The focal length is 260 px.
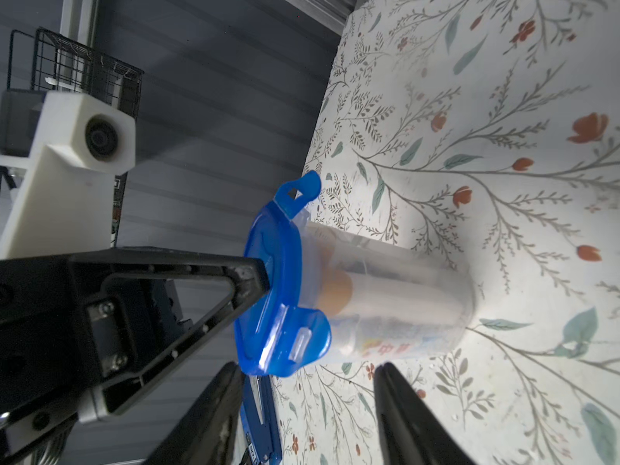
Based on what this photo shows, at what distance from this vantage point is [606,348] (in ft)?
0.41

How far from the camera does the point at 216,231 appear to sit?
1.765 ft

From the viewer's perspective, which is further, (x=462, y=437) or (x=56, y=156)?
(x=462, y=437)

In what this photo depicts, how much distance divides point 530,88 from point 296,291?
200 mm

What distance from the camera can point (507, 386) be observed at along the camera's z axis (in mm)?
156

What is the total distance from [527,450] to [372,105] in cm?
32.5

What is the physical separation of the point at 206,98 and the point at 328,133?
22.8 cm

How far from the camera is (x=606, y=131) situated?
0.447 feet

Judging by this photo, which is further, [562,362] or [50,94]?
[562,362]

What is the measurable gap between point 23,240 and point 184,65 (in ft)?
1.41

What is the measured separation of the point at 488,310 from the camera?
0.17 m

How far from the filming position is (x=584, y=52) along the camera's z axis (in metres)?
0.15

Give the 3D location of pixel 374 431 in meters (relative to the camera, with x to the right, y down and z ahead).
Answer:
(0.058, 0.168, 0.237)

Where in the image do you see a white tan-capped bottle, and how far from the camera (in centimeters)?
(337,290), 12.5 centimeters

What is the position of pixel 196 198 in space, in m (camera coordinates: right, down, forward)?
(-0.220, -0.062, 0.504)

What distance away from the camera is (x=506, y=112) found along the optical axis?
182 mm

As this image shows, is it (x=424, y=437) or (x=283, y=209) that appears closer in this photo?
(x=424, y=437)

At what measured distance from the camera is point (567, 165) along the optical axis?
5.83 inches
